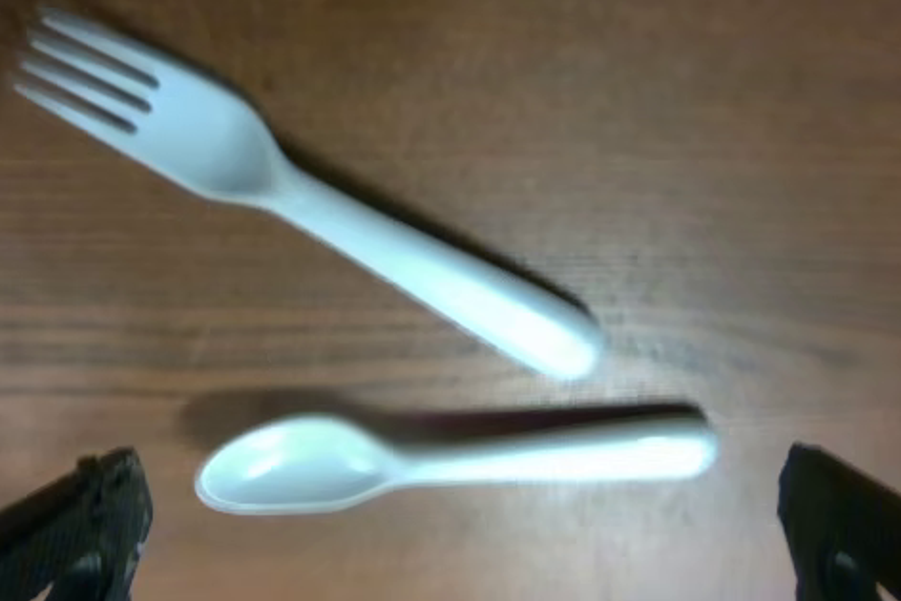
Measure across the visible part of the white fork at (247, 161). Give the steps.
Physical span ≈ 16.4 cm
Opposite edges: (31, 39), (596, 359)
Span in pixels = √((596 − 31)² + (359 − 39)²) = 649 px
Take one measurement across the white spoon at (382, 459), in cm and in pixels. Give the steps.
Physical span ≈ 16.0 cm
Opposite edges: (202, 469), (714, 441)
Span in pixels = √((714 − 202)² + (469 − 441)²) = 513 px
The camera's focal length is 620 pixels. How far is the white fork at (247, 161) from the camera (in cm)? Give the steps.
Distance = focal length × physical span ÷ span in pixels = 620 × 16.4 ÷ 649 = 15.7 cm
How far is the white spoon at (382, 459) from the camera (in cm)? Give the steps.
Distance = focal length × physical span ÷ span in pixels = 620 × 16.0 ÷ 513 = 19.3 cm
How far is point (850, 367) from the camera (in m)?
0.206
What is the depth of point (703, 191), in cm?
17.6
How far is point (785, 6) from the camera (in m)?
0.160
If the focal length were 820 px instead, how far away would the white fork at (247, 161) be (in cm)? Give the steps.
Distance = focal length × physical span ÷ span in pixels = 820 × 16.4 ÷ 649 = 20.7 cm
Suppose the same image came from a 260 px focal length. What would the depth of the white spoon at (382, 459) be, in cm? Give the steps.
Distance = focal length × physical span ÷ span in pixels = 260 × 16.0 ÷ 513 = 8.1 cm
